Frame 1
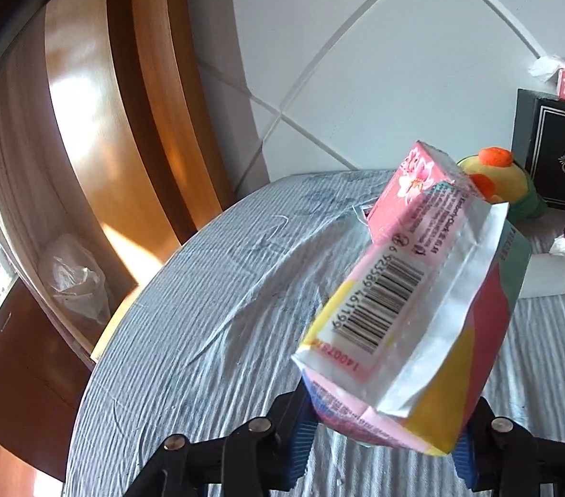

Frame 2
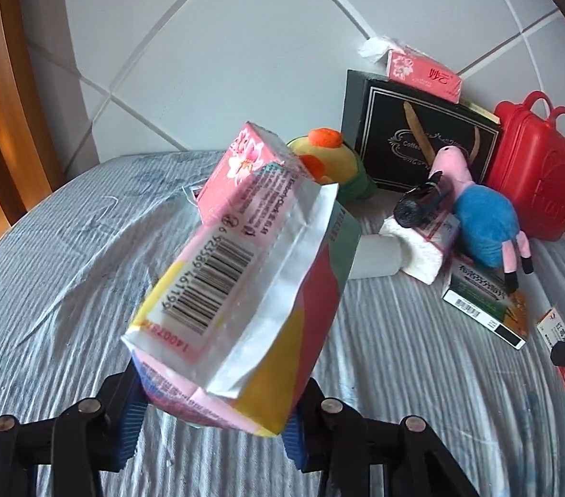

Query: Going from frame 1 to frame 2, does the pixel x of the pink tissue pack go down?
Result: yes
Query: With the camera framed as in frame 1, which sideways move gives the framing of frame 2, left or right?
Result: right
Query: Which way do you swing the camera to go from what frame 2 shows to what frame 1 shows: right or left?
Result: left
